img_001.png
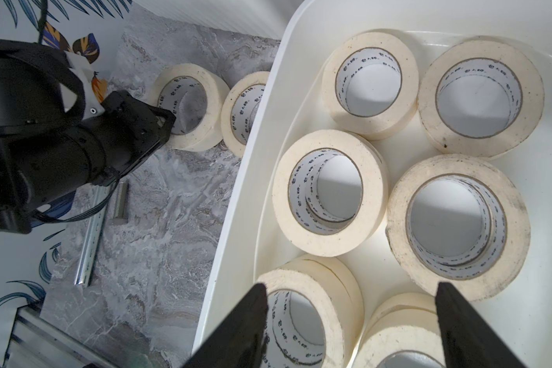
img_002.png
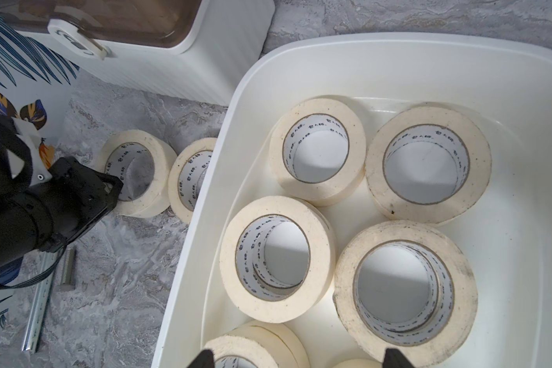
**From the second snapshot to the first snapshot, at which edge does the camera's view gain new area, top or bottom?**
bottom

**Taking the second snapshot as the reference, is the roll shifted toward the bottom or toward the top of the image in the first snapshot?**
toward the top

